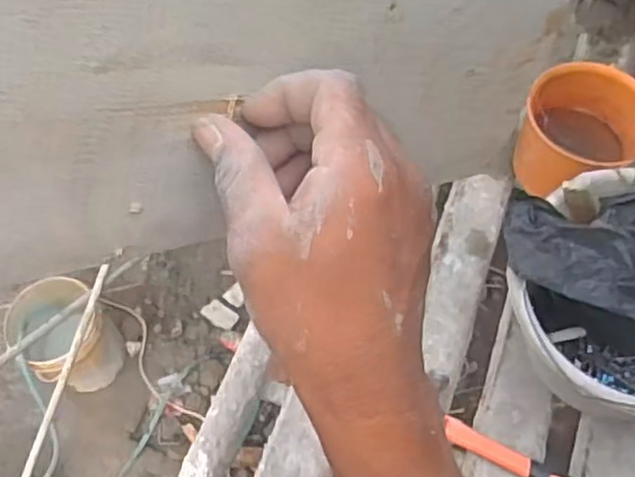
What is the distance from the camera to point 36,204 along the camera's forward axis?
0.26 metres

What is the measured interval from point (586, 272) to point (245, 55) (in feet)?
1.39

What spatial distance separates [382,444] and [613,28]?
92.9 cm

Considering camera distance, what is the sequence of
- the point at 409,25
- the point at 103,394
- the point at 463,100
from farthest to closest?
the point at 103,394, the point at 463,100, the point at 409,25

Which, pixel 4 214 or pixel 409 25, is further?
pixel 409 25

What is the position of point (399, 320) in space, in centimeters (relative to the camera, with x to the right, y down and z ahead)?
(2.9, 2.9, 24.4)

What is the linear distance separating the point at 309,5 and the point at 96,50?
3.52 inches

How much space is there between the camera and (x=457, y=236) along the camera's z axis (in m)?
0.83

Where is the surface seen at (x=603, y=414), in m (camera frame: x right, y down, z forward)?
(0.297, 0.184, 0.720)

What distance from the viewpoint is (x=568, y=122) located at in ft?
2.70

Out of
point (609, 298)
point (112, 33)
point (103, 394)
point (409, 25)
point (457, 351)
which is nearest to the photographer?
point (112, 33)

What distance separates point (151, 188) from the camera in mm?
290

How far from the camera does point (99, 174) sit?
27.0 cm

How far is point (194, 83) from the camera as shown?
27.1cm

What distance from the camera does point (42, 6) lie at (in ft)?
0.71

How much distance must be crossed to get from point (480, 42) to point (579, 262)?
0.30m

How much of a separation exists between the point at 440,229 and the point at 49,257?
0.63 metres

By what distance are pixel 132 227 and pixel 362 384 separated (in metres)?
0.13

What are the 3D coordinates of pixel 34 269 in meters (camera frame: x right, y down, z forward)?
(-0.120, 0.013, 0.279)

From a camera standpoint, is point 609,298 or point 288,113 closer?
point 288,113

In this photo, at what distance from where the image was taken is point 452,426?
698mm

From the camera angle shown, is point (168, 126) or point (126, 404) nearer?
point (168, 126)

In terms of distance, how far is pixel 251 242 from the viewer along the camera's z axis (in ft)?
0.82
